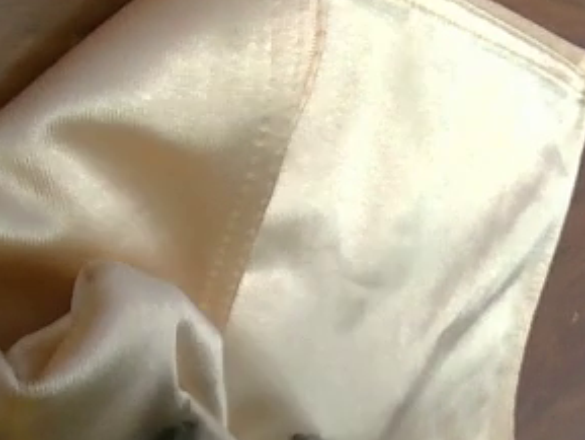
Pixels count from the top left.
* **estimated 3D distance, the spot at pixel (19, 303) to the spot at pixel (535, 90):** 0.174 metres
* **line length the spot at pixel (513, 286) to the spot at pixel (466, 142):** 0.061 metres
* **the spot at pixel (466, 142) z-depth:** 0.219 metres
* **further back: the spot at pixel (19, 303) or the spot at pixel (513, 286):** the spot at pixel (513, 286)
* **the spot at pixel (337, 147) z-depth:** 0.173 metres
